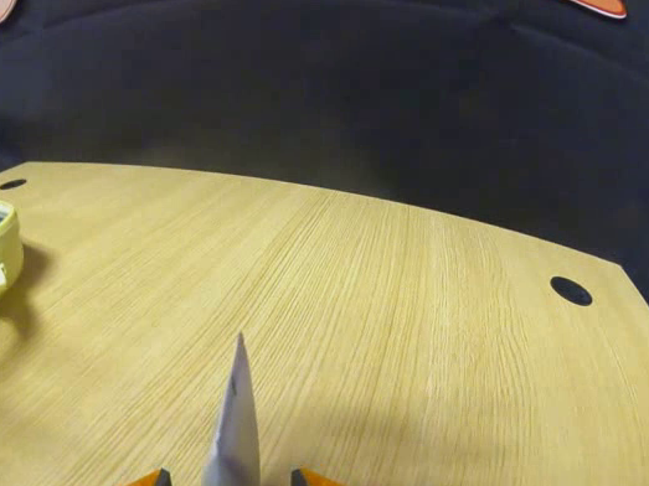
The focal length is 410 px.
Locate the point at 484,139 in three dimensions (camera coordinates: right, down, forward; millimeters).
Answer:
(200, -147, 443)

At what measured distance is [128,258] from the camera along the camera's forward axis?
344mm

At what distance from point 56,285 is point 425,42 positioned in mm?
478

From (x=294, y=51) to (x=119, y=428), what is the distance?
1.537 ft

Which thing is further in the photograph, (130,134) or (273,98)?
(130,134)

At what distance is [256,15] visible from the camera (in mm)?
406

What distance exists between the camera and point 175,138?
21.78 inches

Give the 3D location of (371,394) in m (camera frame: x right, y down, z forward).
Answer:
(0.033, 0.105, 0.231)

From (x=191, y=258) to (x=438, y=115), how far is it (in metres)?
0.34

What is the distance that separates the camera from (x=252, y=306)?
300 millimetres

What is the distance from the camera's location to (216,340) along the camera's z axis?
0.850 ft

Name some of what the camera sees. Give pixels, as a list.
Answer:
- small tube [232,446]

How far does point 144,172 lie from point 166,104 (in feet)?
0.44

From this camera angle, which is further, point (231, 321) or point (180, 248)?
point (180, 248)

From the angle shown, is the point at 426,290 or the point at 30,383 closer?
the point at 30,383

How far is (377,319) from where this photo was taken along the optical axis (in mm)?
303

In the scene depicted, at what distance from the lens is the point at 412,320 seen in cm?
30.7

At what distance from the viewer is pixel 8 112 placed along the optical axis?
1.837ft
